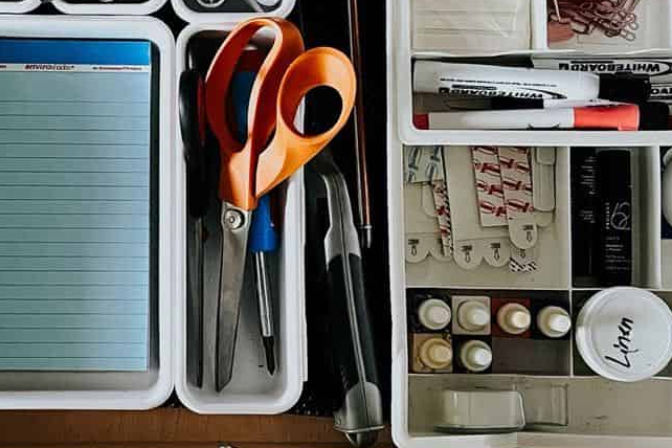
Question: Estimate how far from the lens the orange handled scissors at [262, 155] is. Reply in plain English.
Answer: Looking through the camera, the orange handled scissors at [262, 155] is about 82.3 centimeters away.

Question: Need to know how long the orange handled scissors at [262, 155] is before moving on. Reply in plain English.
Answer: Taking its longest dimension, the orange handled scissors at [262, 155] measures about 20.0 centimeters.

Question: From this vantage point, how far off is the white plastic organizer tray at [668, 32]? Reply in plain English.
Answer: The depth of the white plastic organizer tray at [668, 32] is 82.9 centimeters.

